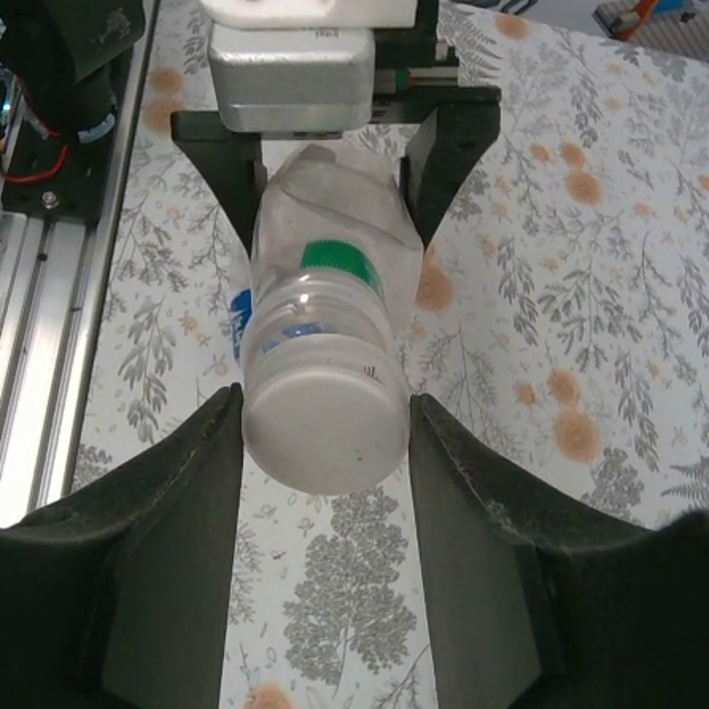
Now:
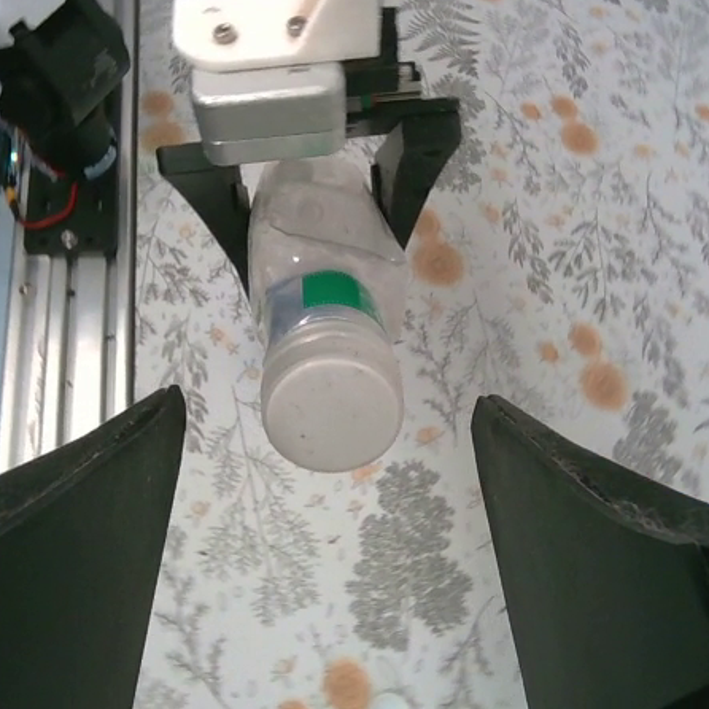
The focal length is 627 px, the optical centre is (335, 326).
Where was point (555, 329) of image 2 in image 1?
[535, 372]
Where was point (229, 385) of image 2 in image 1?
[194, 377]
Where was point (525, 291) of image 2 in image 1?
[510, 329]
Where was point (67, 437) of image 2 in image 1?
[12, 406]
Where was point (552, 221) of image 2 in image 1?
[546, 264]
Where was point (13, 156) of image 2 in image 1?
[5, 107]
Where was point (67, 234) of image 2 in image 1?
[49, 195]
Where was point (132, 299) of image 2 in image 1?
[106, 273]
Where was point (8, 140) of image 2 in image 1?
[3, 90]
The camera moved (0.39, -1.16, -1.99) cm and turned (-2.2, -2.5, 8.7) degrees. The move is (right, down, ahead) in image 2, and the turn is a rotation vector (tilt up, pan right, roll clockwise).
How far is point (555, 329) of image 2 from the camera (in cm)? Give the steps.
Match in image 1: (535, 372)
Lens distortion: small
Without the rotation = (535, 372) rotated by (2.2, 2.5, -8.7) degrees = (568, 315)
Shift in y = 315 − 329 = -14 px
Pixels from centre = 315 − 326 = -11 px
Depth = (focal length × move down − pixels from centre × move ahead) / shift = (627 × (-1.16) − (-11) × (-1.99)) / (-14) = (-727.32 − 21.89) / (-14) = -749.21 / (-14) = 53.5 cm
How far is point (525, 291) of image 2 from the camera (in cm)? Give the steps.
Match in image 1: (510, 329)
Lens distortion: small
Without the rotation = (510, 329) rotated by (2.2, 2.5, -8.7) degrees = (537, 276)
Shift in y = 276 − 291 = -15 px
Pixels from centre = 276 − 326 = -50 px
Depth = (focal length × move down − pixels from centre × move ahead) / shift = (627 × (-1.16) − (-50) × (-1.99)) / (-15) = (-727.32 − 99.5) / (-15) = -826.82 / (-15) = 55.1 cm
